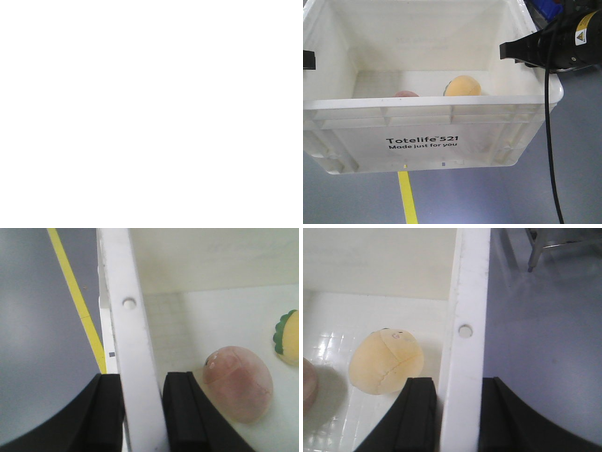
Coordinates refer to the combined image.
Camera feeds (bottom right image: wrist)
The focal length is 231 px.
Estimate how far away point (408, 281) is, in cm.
29.6
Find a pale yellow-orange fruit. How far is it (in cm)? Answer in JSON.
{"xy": [386, 362], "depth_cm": 26.6}
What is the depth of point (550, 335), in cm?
127.8
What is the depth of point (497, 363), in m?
1.268
